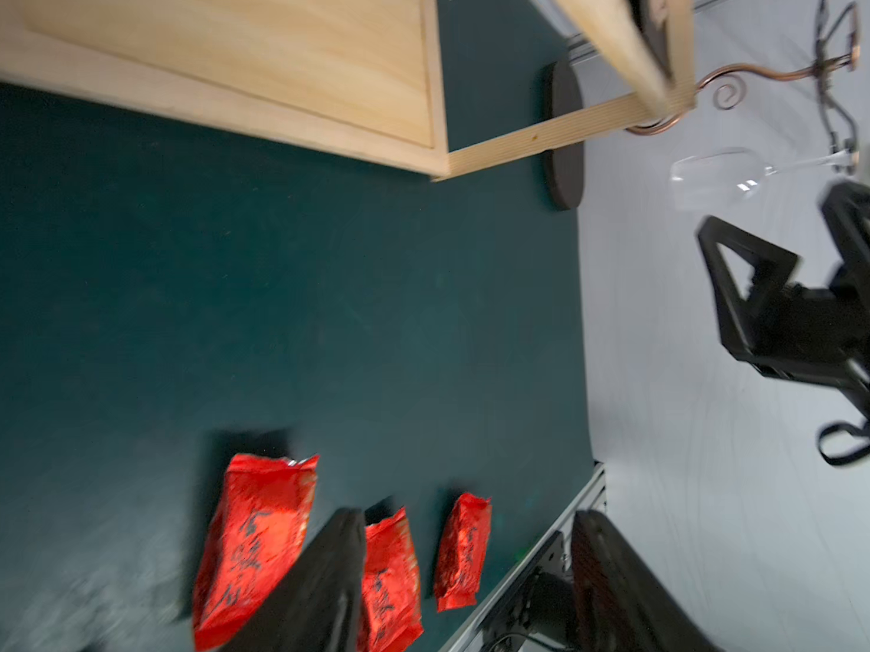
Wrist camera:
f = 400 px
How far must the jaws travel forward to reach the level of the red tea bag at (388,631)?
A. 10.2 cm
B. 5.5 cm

A.

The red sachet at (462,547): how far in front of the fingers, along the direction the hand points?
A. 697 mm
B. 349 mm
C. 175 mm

C.

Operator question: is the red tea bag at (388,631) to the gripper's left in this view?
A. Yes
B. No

A.

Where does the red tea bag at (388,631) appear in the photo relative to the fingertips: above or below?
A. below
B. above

A.

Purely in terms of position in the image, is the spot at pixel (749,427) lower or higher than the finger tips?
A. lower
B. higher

B.

